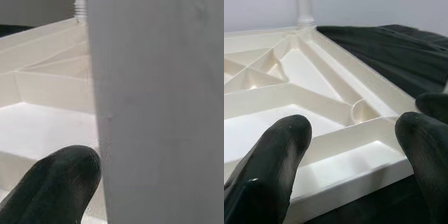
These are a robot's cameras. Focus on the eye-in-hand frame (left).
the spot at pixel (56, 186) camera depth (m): 0.073
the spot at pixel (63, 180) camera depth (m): 0.076
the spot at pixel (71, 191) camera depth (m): 0.077
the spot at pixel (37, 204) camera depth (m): 0.067
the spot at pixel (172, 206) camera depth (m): 0.058
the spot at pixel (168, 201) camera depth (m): 0.058
